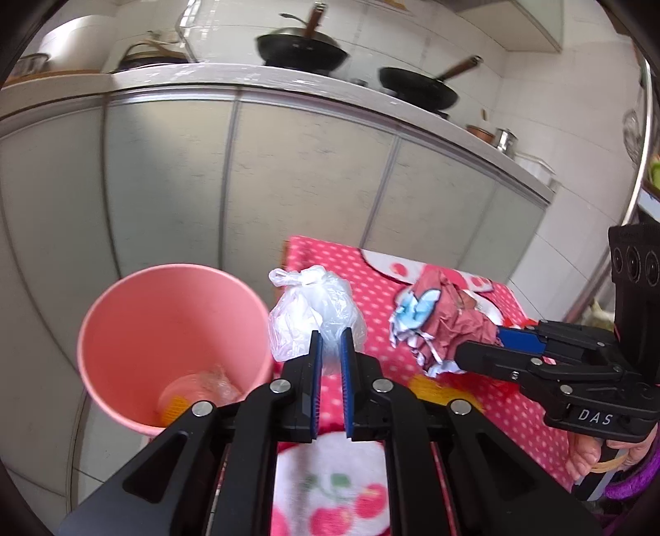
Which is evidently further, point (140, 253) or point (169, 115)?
point (140, 253)

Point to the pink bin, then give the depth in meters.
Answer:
(173, 342), 0.325 meters

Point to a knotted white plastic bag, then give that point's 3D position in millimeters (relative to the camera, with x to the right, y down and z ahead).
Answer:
(316, 311), at (-7, 20, 124)

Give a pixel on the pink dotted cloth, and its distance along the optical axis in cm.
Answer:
[380, 297], 34.4 cm

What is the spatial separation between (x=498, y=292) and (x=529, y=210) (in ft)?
1.85

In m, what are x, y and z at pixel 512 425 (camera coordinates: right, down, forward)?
(0.213, 0.180, 0.199)

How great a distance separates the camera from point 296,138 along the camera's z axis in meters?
0.51

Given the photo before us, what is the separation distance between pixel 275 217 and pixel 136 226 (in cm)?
40.8

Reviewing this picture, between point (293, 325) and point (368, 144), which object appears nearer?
point (293, 325)

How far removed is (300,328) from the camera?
12.3 centimetres

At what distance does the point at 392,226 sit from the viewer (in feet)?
2.27

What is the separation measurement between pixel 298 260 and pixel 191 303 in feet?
0.54

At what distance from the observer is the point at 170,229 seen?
1.891 ft

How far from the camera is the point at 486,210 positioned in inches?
27.92

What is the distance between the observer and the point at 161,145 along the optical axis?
1.460 feet

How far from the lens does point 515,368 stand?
9.8 cm

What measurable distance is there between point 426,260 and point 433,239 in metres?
0.08

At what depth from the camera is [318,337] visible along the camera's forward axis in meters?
0.11

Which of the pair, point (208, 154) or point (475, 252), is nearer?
point (208, 154)

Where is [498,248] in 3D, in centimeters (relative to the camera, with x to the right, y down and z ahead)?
(64.2, -8.9, 81.9)
